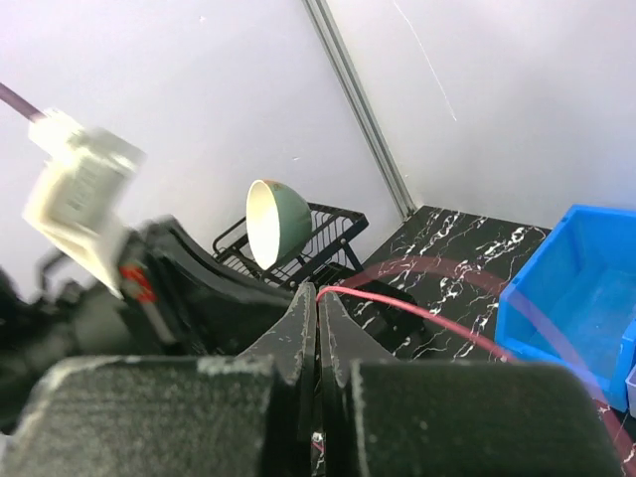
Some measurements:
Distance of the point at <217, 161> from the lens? ~74.4 centimeters
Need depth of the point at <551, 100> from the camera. ~55.1 centimeters
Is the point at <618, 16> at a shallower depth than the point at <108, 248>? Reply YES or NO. NO
